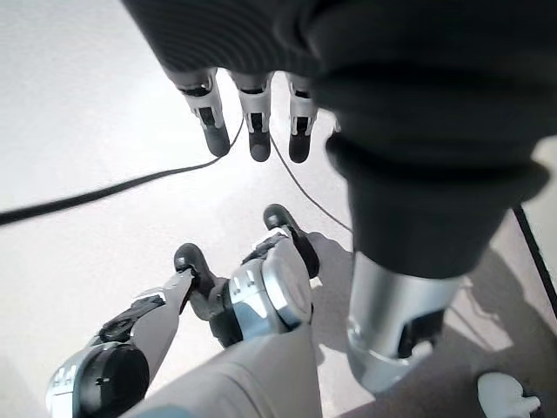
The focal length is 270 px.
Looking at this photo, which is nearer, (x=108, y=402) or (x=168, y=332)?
(x=108, y=402)

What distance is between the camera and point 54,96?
0.637 m

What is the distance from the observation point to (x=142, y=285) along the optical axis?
2.195ft

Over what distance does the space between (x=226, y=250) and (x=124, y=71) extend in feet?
1.507

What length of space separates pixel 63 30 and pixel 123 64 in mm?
168

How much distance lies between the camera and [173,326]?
1.317 feet

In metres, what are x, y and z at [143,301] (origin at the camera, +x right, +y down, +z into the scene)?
(-0.195, 0.115, 0.398)

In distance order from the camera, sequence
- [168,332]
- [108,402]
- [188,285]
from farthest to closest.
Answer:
1. [188,285]
2. [168,332]
3. [108,402]

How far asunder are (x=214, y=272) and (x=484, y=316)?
605mm

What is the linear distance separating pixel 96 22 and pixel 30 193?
437mm

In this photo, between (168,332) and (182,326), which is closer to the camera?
(168,332)

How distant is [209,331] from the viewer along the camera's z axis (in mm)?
671

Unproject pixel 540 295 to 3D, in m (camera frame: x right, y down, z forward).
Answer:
(0.549, 0.148, 0.542)

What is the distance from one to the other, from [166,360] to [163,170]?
1.623 ft

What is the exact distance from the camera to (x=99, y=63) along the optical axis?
612 millimetres

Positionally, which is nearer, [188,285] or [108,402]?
[108,402]

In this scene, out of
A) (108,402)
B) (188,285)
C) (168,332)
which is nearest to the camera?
(108,402)

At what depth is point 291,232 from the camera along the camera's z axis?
0.550 metres

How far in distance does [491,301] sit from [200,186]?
682mm

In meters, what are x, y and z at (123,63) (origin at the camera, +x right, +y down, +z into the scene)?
(-0.335, -0.359, 0.605)

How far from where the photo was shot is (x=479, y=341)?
0.572 metres

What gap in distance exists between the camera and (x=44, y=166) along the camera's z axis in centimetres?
66.2

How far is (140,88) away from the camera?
606 millimetres
